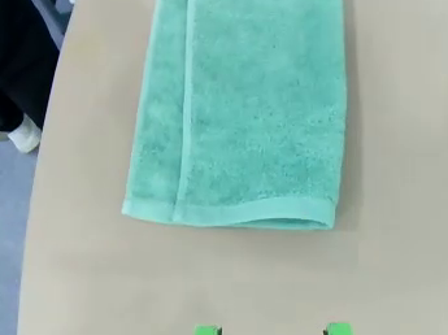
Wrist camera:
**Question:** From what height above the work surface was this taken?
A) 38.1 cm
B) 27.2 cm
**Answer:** A)

